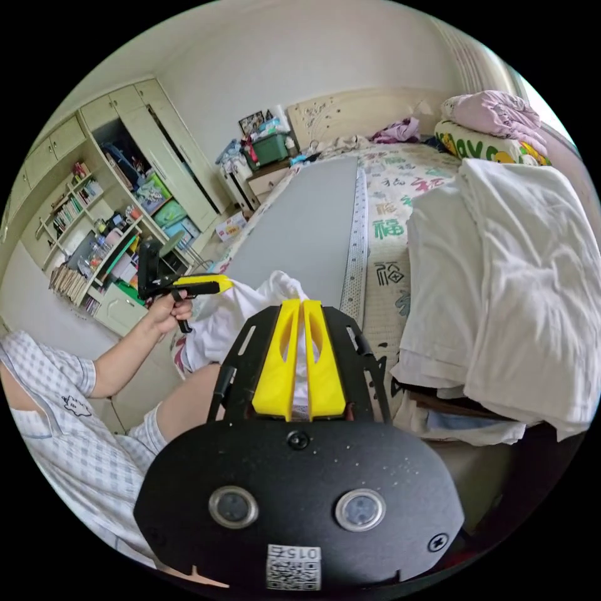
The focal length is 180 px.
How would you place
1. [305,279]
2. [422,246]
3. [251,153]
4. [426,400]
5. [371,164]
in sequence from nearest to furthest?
[426,400]
[422,246]
[305,279]
[371,164]
[251,153]

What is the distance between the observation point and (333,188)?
2.902ft

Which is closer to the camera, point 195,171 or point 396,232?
point 396,232

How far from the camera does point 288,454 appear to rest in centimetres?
4.0

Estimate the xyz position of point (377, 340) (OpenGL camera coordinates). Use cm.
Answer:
(17.6, -8.5, -38.1)

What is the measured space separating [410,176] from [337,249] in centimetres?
78.4

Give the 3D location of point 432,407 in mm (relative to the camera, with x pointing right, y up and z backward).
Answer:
(239, -188, -234)

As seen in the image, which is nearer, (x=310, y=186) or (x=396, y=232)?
(x=396, y=232)

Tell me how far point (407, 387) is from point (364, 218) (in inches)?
24.26

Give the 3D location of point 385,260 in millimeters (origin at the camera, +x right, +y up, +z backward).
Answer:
(255, 132, -491)

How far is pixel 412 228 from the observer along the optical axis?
0.37 m

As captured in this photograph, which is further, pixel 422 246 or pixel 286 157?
pixel 286 157

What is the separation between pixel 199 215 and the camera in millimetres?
2382

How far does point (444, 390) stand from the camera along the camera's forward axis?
0.663 ft

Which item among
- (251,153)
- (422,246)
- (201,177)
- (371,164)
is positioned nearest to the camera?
(422,246)

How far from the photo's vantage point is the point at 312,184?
3.378ft

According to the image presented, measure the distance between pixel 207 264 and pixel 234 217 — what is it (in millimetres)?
749

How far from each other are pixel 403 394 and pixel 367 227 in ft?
1.84

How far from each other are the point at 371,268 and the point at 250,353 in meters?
0.49

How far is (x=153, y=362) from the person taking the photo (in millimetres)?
1533

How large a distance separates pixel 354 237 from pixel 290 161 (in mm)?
1717

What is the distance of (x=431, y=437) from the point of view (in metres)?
0.23

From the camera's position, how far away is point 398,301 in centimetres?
40.9
